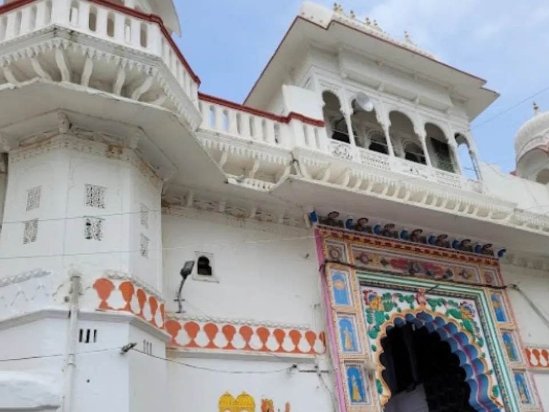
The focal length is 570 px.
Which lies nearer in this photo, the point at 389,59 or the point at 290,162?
the point at 290,162

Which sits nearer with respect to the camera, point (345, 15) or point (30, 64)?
point (30, 64)

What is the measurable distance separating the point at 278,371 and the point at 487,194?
4998mm

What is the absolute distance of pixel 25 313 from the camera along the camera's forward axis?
4.85 meters

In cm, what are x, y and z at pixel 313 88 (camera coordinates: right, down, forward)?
(59, -177, 864)

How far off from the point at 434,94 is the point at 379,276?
150 inches

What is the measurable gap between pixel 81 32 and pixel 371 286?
4633 millimetres

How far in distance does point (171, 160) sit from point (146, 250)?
114 cm

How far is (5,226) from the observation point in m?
5.48

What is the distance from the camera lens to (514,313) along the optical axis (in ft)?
29.4

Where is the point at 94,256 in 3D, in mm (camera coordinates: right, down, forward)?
(-1609, 449, 5249)

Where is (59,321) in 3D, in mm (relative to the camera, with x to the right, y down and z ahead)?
(-1758, 946, 4820)

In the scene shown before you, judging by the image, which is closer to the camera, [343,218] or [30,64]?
[30,64]

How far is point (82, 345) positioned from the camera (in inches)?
189

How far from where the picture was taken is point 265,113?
768cm

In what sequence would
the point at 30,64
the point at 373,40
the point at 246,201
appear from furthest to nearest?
the point at 373,40, the point at 246,201, the point at 30,64

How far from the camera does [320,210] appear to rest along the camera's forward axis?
757 centimetres

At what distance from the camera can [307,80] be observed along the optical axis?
8852 millimetres

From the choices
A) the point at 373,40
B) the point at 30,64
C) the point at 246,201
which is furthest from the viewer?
the point at 373,40

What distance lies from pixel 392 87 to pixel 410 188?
214 cm

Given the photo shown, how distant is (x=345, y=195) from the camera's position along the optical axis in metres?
7.26

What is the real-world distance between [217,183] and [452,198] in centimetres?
369

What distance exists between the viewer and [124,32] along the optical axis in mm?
5964
